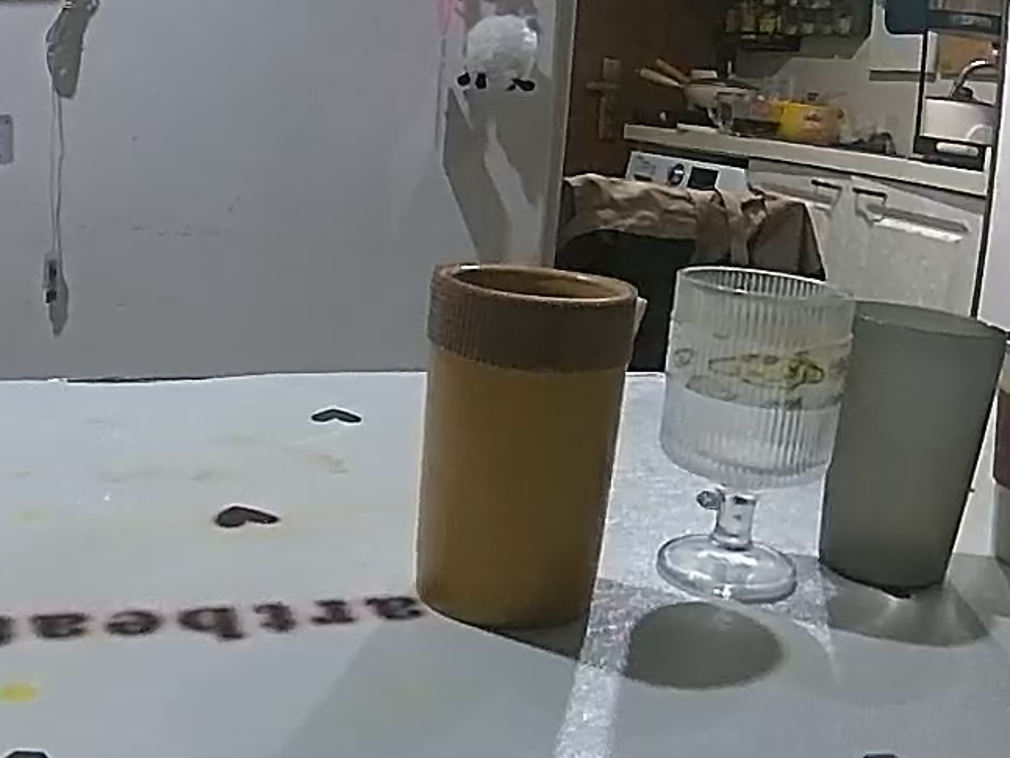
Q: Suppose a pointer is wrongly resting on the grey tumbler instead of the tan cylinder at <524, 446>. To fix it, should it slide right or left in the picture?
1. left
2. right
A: 1. left
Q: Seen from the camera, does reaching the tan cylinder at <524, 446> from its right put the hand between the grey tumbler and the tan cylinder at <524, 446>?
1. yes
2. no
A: 1. yes
